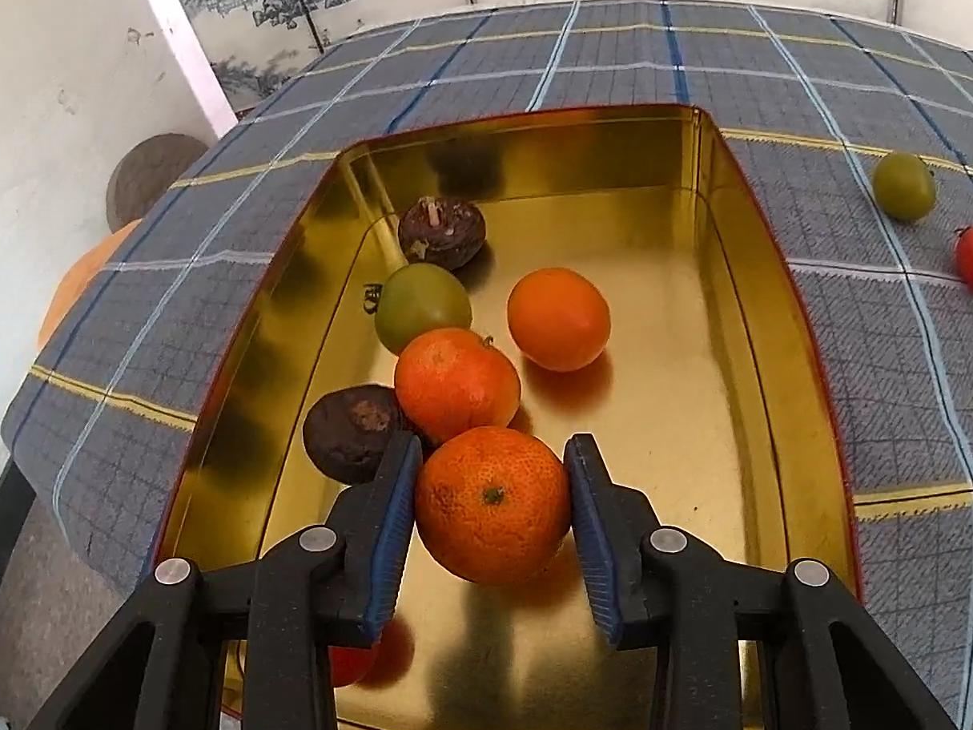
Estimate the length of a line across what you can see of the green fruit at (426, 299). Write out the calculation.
Actual size ≈ 3.4 cm
Opposite edges: (374, 320), (463, 286)
Size in the image = √((463 − 374)² + (320 − 286)²) = 95 px
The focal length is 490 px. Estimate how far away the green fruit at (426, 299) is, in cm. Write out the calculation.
Distance = focal length × actual size ÷ size in the image = 490 × 3.4 ÷ 95 = 17.5 cm
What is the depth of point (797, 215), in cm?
20.3
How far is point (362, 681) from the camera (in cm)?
11.9
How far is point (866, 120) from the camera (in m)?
0.246
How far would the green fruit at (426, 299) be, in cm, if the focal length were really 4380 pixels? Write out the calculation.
Distance = focal length × actual size ÷ size in the image = 4380 × 3.4 ÷ 95 = 156.8 cm
